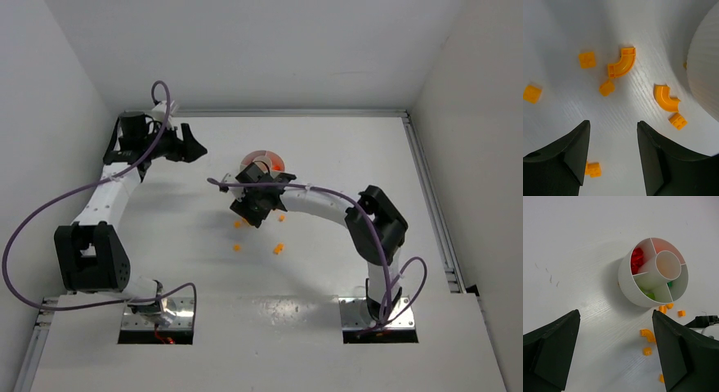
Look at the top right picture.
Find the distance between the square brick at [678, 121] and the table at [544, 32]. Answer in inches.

approx 7.4 inches

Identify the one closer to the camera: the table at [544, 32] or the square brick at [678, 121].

The table.

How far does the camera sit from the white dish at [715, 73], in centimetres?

12.3 centimetres.

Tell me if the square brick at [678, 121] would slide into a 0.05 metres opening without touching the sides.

yes

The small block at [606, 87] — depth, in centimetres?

18.3 centimetres, roughly.

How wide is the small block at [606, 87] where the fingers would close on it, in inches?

I'd say 0.7 inches.

